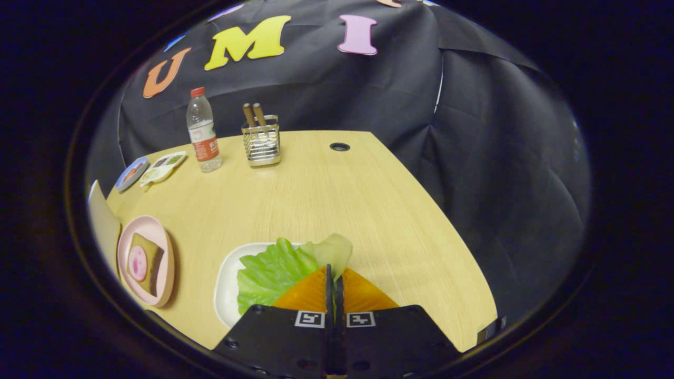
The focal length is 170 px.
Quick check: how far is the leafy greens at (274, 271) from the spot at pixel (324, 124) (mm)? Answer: My estimate is 672 millimetres.
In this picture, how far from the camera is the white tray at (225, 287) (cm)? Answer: Its depth is about 13.4 centimetres.
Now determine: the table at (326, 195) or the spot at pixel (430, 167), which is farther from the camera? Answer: That would be the spot at pixel (430, 167).
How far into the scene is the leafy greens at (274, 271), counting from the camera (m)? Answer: The leafy greens at (274, 271) sits about 0.153 metres away.
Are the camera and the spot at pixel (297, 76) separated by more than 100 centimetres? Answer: No
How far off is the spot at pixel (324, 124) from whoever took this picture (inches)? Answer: That's 26.3 inches.
